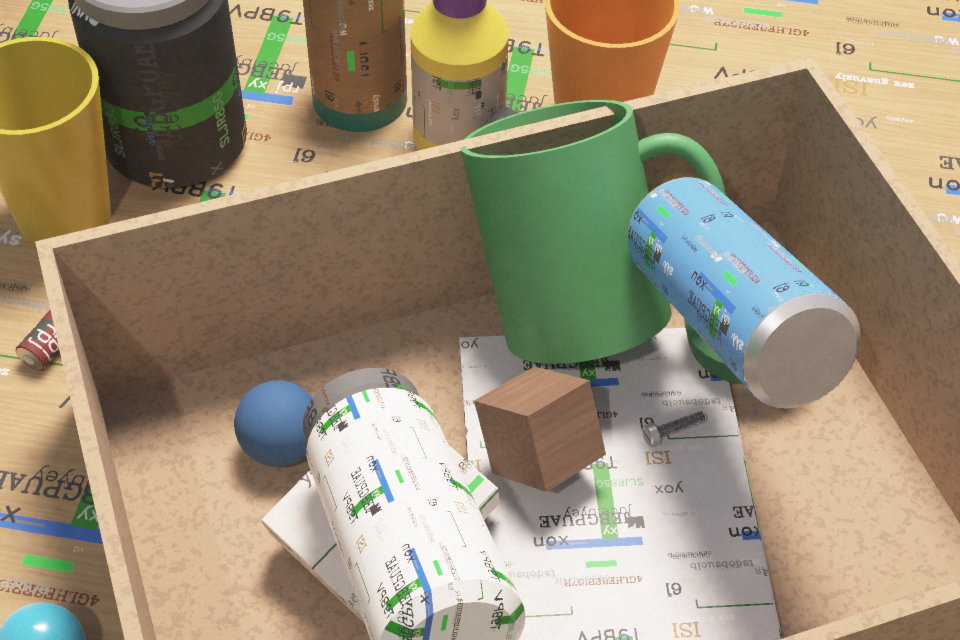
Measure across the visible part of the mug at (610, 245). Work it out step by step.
Actual size ≈ 13.1 cm
Endpoints: (576, 101), (634, 346)
Size in the image = sqrt((634 - 576)^2 + (346 - 101)^2) = 252 px
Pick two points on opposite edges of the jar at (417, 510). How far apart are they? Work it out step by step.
Actual size ≈ 5.8 cm
Endpoints: (335, 540), (470, 492)
Size in the image = sqrt((470 - 335)^2 + (540 - 492)^2) = 143 px
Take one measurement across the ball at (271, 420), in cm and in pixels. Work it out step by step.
Actual size ≈ 4.1 cm
Endpoints: (267, 465), (275, 380)
Size in the image = sqrt((275 - 267)^2 + (465 - 380)^2) = 85 px
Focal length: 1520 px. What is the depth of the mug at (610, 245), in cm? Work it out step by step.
Distance = focal length * actual size / size in the image = 1520 * 13.1 / 252 = 79.0 cm
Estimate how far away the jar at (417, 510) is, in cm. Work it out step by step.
Distance = focal length * actual size / size in the image = 1520 * 5.8 / 143 = 61.7 cm
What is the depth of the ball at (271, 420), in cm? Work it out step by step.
Distance = focal length * actual size / size in the image = 1520 * 4.1 / 85 = 73.3 cm
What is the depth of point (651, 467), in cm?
75.6
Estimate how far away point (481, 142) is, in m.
0.747
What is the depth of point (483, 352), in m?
0.799
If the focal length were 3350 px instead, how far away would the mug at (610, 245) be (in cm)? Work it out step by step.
Distance = focal length * actual size / size in the image = 3350 * 13.1 / 252 = 174.1 cm
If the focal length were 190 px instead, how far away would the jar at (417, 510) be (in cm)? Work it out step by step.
Distance = focal length * actual size / size in the image = 190 * 5.8 / 143 = 7.7 cm
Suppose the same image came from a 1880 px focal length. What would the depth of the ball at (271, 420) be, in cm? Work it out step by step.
Distance = focal length * actual size / size in the image = 1880 * 4.1 / 85 = 90.7 cm
